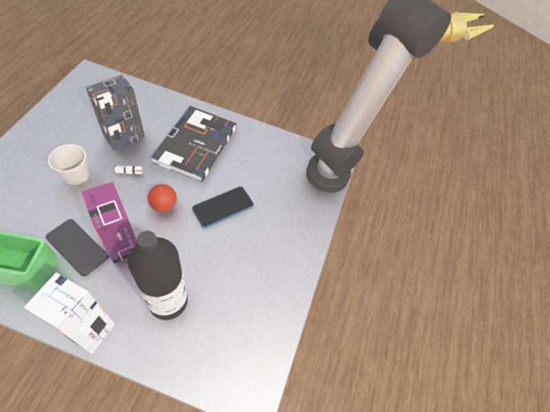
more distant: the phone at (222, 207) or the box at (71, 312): the phone
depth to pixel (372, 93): 87.3 centimetres
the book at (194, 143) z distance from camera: 111.0 centimetres
